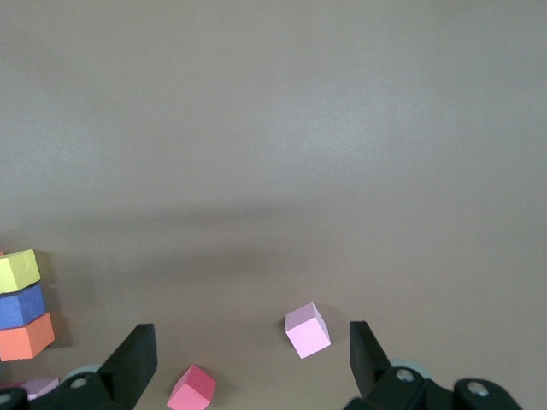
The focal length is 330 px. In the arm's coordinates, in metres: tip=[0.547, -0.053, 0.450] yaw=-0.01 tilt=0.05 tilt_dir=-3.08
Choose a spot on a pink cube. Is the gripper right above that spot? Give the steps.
Pink cube: at (306, 330)
Spot straight below the gripper: (279, 209)
Offset right in the picture: about 0.046 m
Offset up in the picture: about -0.208 m
Picture right, in the arm's axes = (cos(yaw), sin(yaw)) = (cos(-0.01), sin(-0.01)) = (1.000, -0.010)
Picture up, in the arm's axes = (-sin(yaw), cos(yaw)) = (0.010, 1.000)
Move = offset right * picture right + offset up * picture up = 0.046 * (1.000, -0.010) + (-0.208) * (0.010, 1.000) = (0.044, -0.208) m
New position = tip + move = (0.547, -0.053) + (0.044, -0.208) = (0.591, -0.261) m
Distance to move = sqrt(0.044^2 + (-0.208)^2) = 0.213 m
Lined up (within 0.02 m)? 0.213 >= 0.02, so no
